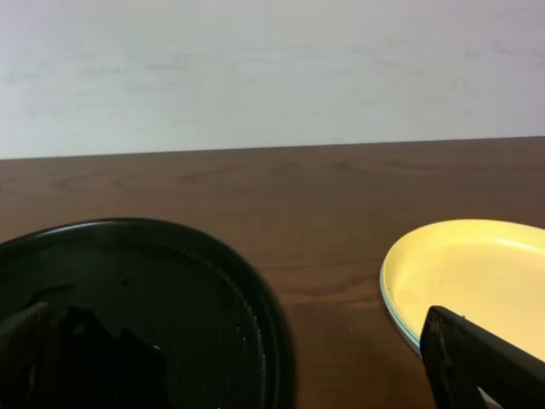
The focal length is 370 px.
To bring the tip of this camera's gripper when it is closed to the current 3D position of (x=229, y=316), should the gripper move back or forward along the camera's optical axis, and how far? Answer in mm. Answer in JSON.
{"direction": "forward", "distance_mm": 210}

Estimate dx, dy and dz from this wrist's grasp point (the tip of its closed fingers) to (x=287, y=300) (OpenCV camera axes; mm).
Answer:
(22, 49, 228)

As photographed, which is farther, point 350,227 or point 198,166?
point 198,166

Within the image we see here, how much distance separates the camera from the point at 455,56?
568 millimetres

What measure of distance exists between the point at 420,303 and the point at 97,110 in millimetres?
523

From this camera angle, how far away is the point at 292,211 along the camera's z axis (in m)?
0.446

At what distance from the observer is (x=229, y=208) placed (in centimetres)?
45.4

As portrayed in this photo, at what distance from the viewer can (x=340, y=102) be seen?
592 mm

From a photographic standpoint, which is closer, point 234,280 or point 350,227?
point 234,280

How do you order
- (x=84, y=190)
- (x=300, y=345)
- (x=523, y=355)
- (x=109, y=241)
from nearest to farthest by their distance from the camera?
(x=523, y=355) < (x=300, y=345) < (x=109, y=241) < (x=84, y=190)

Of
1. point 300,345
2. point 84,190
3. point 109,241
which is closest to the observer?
point 300,345

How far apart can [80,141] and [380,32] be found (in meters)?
0.499

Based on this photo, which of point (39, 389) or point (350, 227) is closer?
point (39, 389)

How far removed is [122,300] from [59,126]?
15.38 inches

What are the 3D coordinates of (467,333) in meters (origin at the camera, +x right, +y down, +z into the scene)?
(0.042, 0.028, 0.083)

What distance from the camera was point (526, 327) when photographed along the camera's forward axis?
0.291 metres

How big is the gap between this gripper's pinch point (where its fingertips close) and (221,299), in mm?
233

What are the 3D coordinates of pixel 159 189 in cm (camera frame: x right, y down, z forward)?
(-15.9, -2.1, 50.4)

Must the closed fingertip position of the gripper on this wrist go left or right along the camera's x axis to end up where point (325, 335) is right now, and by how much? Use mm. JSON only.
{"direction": "right", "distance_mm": 50}

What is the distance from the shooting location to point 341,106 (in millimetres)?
595

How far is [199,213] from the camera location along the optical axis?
448 mm

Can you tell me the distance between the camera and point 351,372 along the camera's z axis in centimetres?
26.3

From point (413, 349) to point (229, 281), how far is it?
156 mm

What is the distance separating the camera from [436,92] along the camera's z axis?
0.595 meters

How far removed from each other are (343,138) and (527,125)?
29.2cm

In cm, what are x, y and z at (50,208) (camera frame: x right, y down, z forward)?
(-29.9, 0.6, 46.7)

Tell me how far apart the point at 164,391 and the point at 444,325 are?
22.1 centimetres
